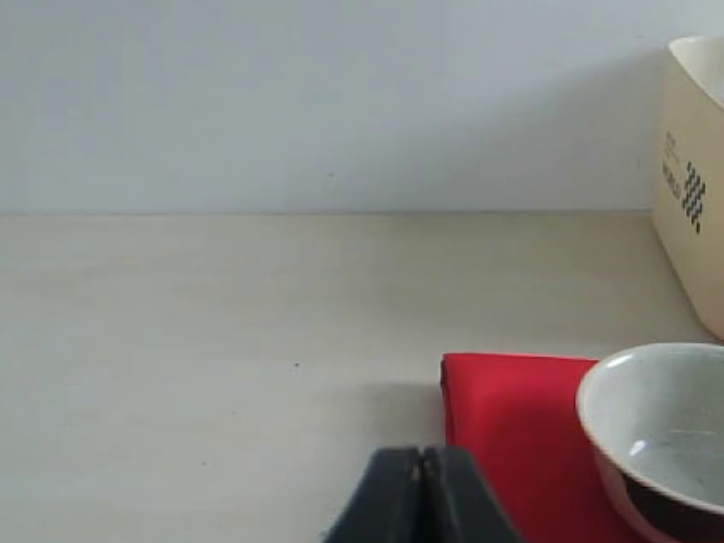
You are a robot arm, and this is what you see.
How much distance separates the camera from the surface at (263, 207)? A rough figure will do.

27 inches.

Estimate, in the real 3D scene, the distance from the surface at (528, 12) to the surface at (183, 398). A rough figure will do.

14 inches.

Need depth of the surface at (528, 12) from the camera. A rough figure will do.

23 inches.

